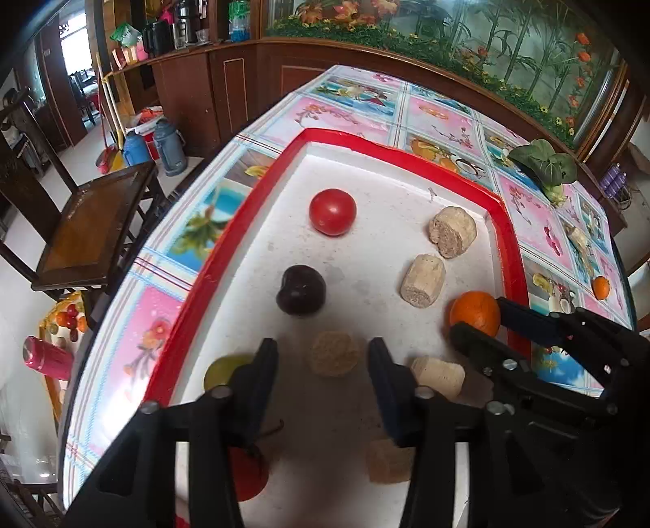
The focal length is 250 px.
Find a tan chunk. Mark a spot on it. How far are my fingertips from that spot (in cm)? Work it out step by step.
Where the fingertips would meet: pixel (321, 344), depth: about 13.1 cm
Tan chunk: pixel (332, 353), depth: about 11.5 cm
Ahead = object depth - fingertip depth = 11.5 - 13.1 = -1.6 cm
Right of the fingertips: about 0.6 cm
Down from the fingertips: about 0.0 cm
Total distance = sqrt(ahead^2 + right^2 + down^2) = sqrt((-1.6)^2 + 0.6^2 + 0.0^2) = 1.7 cm
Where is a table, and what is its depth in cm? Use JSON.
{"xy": [357, 109], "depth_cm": 27.7}
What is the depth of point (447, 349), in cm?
13.9
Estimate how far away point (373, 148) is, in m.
0.190
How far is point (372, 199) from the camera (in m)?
0.191
